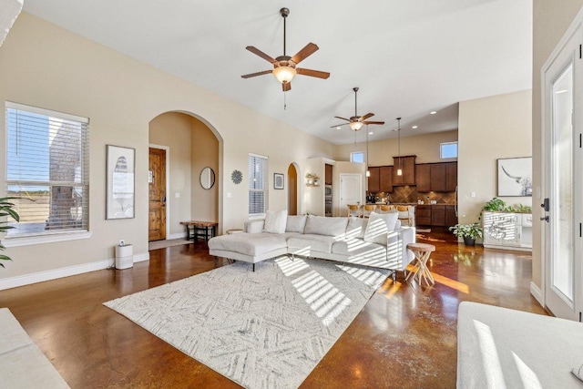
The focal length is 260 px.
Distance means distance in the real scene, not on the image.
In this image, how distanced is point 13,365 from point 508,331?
7.31ft

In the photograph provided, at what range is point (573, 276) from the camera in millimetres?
2092

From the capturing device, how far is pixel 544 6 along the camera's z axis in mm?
2699

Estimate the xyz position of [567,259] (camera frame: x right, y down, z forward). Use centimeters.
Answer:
(236, 55, 226)

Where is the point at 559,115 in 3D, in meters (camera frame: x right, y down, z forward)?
(2.50, -0.74, 2.46)

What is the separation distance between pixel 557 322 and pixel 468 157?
6004 mm

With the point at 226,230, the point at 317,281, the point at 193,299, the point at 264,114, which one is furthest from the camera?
the point at 264,114

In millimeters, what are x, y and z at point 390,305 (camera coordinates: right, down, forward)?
(1034, 1163, 2770)

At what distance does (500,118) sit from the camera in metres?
6.03

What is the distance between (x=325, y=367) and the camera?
1.77 m

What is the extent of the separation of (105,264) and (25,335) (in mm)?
3063

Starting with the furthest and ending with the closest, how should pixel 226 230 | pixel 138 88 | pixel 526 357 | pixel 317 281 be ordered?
1. pixel 226 230
2. pixel 138 88
3. pixel 317 281
4. pixel 526 357

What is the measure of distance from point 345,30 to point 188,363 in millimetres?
4241

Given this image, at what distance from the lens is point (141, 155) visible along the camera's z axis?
4.60m

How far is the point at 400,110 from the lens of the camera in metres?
7.18

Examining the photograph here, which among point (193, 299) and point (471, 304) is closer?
point (471, 304)

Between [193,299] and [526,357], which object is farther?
[193,299]

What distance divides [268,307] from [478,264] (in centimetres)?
378

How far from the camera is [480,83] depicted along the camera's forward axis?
5.44 meters

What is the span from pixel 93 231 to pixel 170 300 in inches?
82.9

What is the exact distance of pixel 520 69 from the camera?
16.1ft

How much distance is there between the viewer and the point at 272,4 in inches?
127
